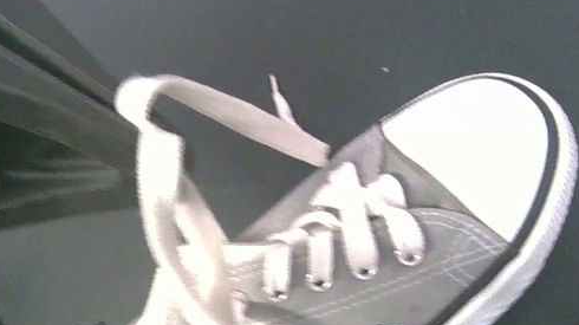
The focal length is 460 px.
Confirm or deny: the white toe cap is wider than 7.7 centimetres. No.
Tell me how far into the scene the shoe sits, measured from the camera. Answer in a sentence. The picture puts the shoe at a depth of 16.2 centimetres.
